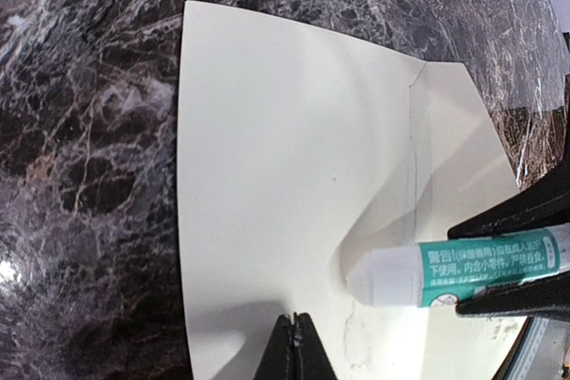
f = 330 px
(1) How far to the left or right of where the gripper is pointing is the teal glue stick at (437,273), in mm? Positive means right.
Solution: 44
